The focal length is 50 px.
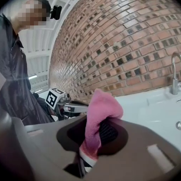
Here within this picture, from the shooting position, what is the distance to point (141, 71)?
0.28 m

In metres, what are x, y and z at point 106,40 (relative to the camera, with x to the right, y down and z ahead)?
(0.138, -0.433, 0.345)

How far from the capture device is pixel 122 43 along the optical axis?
0.28 metres

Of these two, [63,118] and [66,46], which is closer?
[63,118]

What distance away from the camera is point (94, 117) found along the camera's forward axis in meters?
0.08

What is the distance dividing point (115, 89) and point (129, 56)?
1.004 feet

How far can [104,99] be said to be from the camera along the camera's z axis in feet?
0.29

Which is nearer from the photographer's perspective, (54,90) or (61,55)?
(54,90)

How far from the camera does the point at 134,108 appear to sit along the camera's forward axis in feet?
0.96

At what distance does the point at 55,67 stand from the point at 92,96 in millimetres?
1503

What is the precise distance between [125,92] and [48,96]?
0.54 meters

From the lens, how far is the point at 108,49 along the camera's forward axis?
373 mm

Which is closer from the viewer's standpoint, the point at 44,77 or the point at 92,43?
the point at 92,43

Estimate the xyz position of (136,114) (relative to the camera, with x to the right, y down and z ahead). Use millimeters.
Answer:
(273, 149, 247)

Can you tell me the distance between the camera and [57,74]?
140.5 centimetres

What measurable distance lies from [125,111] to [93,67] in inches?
19.59

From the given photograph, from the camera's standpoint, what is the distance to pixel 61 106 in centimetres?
19.3
